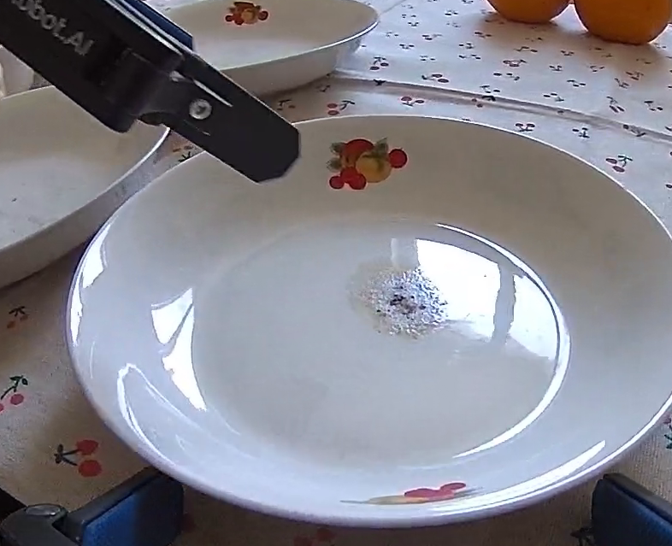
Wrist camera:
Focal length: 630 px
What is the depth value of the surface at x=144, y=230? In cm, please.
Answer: Approx. 20.7 centimeters.
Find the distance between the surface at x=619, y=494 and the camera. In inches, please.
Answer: Approx. 4.2 inches.
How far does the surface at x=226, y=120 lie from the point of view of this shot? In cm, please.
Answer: Approx. 14.7 centimeters.
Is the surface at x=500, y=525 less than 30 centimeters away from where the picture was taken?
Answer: Yes.
